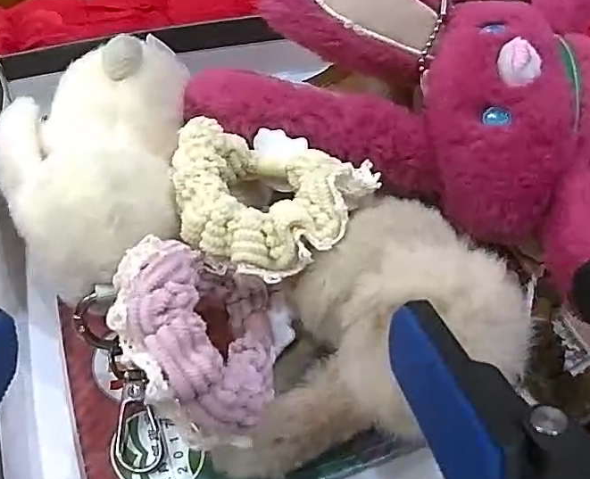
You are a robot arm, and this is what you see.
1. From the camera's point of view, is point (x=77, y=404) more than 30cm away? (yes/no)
no
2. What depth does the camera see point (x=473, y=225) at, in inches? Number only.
7.2
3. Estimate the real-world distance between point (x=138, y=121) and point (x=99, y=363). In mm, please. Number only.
83
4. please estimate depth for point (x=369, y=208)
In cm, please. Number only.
15.0
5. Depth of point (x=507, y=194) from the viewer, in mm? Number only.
170
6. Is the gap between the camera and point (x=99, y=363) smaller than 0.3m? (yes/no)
yes
